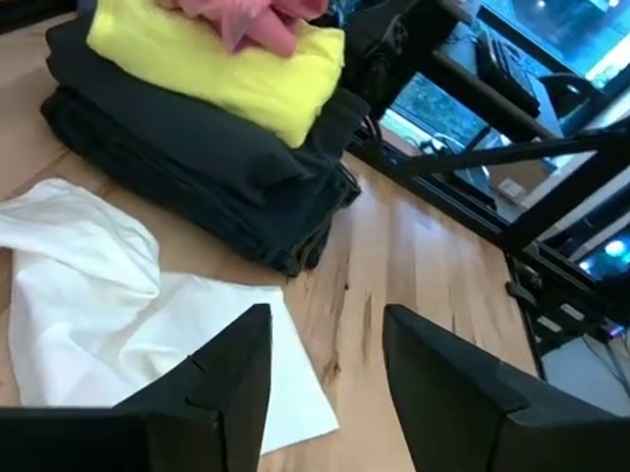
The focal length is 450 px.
Compute the lateral displacement of the white cloth at pixel <110, 319> from the center of the fingertips. Answer in inches.
4.4 in to the left

How far the fingers are from the pink cloth at pixel <256, 28>? Answer in inches.
11.4 in

how far away is the white cloth at pixel <110, 319> from the camera in this shot
Answer in inches.
10.5 in

